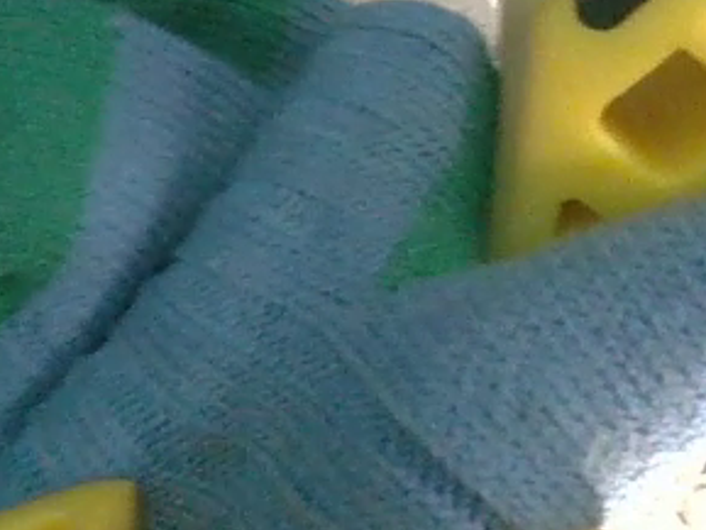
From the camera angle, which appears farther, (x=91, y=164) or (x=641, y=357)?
(x=91, y=164)

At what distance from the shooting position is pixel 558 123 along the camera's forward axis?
0.081m

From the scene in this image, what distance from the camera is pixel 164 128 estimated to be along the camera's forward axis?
105 mm

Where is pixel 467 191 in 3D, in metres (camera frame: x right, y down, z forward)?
(0.011, -0.007, 0.092)

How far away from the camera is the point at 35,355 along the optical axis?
9.8cm

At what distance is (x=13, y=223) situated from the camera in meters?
0.096

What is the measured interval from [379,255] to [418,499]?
0.023 m

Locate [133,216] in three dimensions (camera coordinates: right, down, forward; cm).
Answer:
(-2.4, -0.5, 10.1)

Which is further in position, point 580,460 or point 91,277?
point 91,277

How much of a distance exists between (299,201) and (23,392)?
35 mm

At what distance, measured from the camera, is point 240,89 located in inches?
4.28

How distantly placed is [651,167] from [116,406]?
5.4cm

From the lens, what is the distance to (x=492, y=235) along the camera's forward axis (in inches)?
3.64

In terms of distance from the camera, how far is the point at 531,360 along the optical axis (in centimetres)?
7.8

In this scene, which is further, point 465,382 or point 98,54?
point 98,54

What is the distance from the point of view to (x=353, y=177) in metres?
0.094

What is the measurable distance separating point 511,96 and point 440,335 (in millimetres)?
22

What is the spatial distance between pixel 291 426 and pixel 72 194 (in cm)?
3.6

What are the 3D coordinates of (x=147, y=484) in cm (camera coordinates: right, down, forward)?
(-1.9, 2.1, 9.0)

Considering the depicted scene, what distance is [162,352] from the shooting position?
0.092 metres
